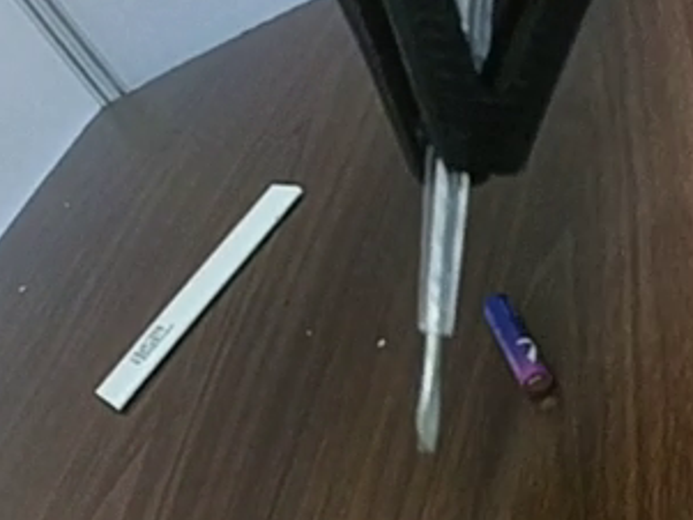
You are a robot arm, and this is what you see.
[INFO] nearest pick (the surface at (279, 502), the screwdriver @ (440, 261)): the screwdriver @ (440, 261)
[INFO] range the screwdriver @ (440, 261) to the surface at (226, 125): 44.4 cm
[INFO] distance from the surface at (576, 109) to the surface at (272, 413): 18.3 cm
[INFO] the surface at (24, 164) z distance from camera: 81.2 cm
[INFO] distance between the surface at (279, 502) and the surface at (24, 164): 67.2 cm
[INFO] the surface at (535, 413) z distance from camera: 22.6 cm
